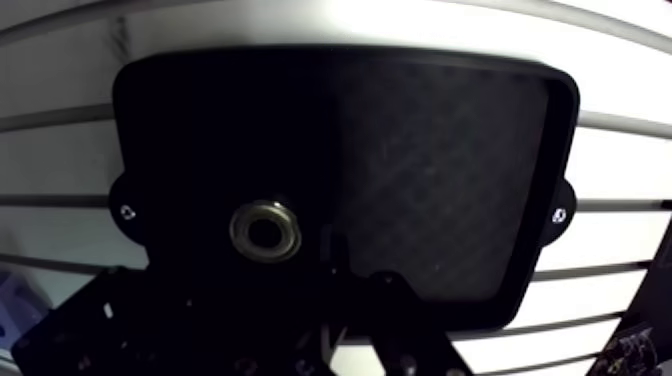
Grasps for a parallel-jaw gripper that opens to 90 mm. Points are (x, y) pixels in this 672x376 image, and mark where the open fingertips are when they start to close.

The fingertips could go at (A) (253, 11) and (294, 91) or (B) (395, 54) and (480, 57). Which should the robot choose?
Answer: A

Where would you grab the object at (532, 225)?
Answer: [[395, 90], [423, 15]]

